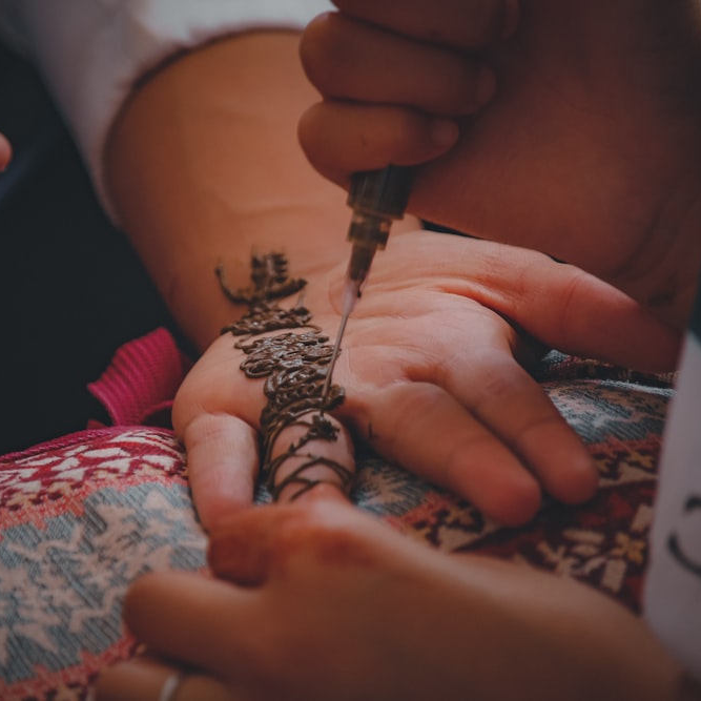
Q1. What distance separates the henna applicator cone from the camera? A rough figure will do. Say it as you would aloud.
A1. Two hundred sixty-five millimetres.

